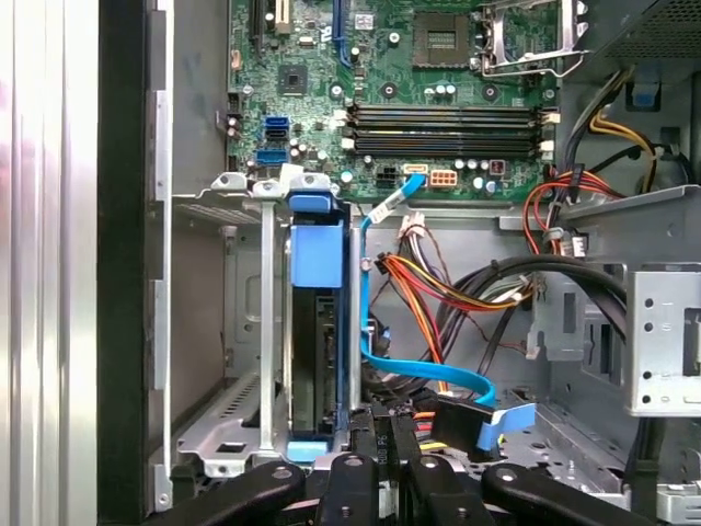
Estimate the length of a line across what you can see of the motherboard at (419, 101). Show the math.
Physical size ≈ 24.4 cm
Edge pixels: (229, 101), (555, 101)
Size in pixels = 555 - 229 = 326 px
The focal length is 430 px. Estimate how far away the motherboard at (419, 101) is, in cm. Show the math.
Depth = focal length · physical size / size in pixels = 430 · 24.4 / 326 = 32.2 cm
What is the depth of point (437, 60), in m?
0.324
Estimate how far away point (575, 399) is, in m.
0.295
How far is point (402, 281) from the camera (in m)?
0.283
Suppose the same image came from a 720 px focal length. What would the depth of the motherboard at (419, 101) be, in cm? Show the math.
Depth = focal length · physical size / size in pixels = 720 · 24.4 / 326 = 53.9 cm
